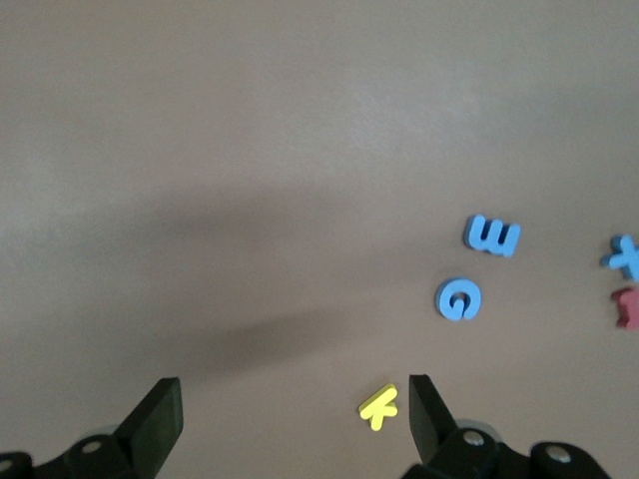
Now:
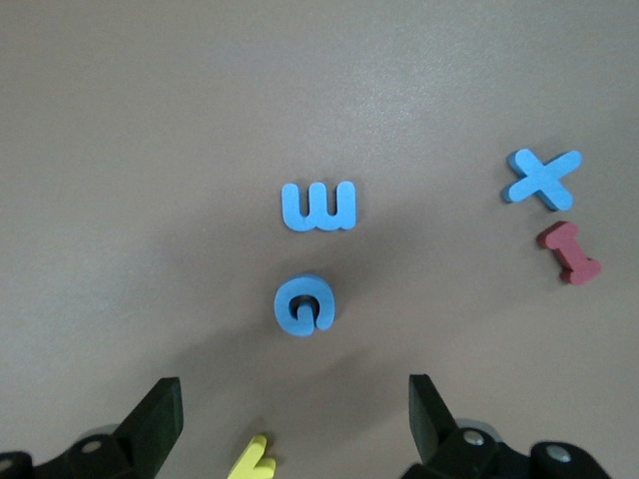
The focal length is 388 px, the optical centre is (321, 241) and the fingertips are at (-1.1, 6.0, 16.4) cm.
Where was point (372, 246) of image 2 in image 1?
[515, 273]
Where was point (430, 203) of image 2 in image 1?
[558, 253]
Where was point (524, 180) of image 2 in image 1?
[620, 255]
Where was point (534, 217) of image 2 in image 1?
[615, 280]
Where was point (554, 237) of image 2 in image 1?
[626, 297]
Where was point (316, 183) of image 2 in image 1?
[497, 219]
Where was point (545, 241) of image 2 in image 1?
[619, 298]
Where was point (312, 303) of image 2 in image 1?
[466, 300]
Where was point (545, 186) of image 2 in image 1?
[631, 263]
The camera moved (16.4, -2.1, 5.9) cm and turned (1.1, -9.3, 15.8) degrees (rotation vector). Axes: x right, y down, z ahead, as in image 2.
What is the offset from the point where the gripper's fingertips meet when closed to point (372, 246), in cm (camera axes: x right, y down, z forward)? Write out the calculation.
Same point in image 1: (515, 273)
Lens distortion: small
Without the rotation = (515, 273) rotated by (-1.1, 9.3, -15.8) degrees = (604, 215)
Disparity in x = 604 − 372 = 232 px
Pixels from centre = 604 − 321 = 283 px
Depth = (focal length × move right − pixels from centre × move ahead) / disparity = (388 × 16.4 − 283 × 5.9) / 232 = (6363.2 − 1669.7) / 232 = 4693.5 / 232 = 20.2 cm
Right of the camera = (x − centre x) × depth / focal length = (372 − 321) × 20.2 / 388 = 2.7 cm
Down from the camera = (y − centre y) × depth / focal length = (246 − 241) × 20.2 / 388 = 0.3 cm
From the fingertips = (right, down, depth) − fingertips = (2.7, 0.3, 20.2) − (-1.1, 6.0, 16.4) = (3.8, -5.7, 3.8) cm
Between the fingers? no
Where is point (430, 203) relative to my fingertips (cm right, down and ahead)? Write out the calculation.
Same point in image 1: (558, 253)
Lens distortion: small
Without the rotation = (558, 253) rotated by (-1.1, 9.3, -15.8) degrees = (648, 180)
Disparity in x = 648 − 430 = 218 px
Pixels from centre = 648 − 321 = 327 px
Depth = (focal length × move right − pixels from centre × move ahead) / disparity = (388 × 16.4 − 327 × 5.9) / 218 = (6363.2 − 1929.3) / 218 = 4433.9 / 218 = 20.3 cm
Right of the camera = (x − centre x) × depth / focal length = (430 − 321) × 20.3 / 388 = 5.7 cm
Down from the camera = (y − centre y) × depth / focal length = (203 − 241) × 20.3 / 388 = -2.0 cm
From the fingertips = (right, down, depth) − fingertips = (5.7, -2.0, 20.3) − (-1.1, 6.0, 16.4) = (6.8, -8.0, 3.9) cm
Between the fingers? no
